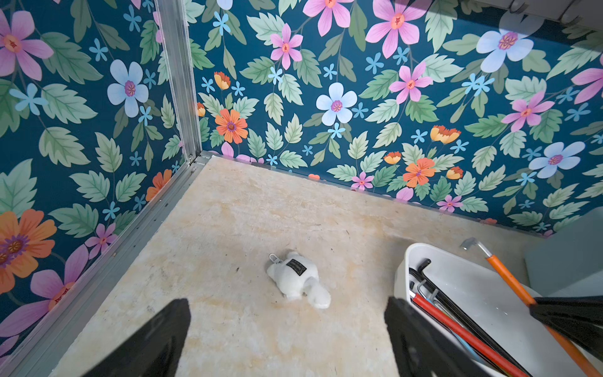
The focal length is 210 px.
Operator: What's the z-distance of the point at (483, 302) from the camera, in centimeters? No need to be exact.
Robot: 39
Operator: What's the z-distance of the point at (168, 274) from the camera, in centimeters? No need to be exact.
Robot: 34
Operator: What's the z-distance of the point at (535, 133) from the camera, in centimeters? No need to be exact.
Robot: 45
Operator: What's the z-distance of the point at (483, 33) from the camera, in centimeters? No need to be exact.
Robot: 36
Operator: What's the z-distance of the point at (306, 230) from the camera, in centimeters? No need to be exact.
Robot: 44
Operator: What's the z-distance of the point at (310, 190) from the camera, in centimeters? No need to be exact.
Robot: 53
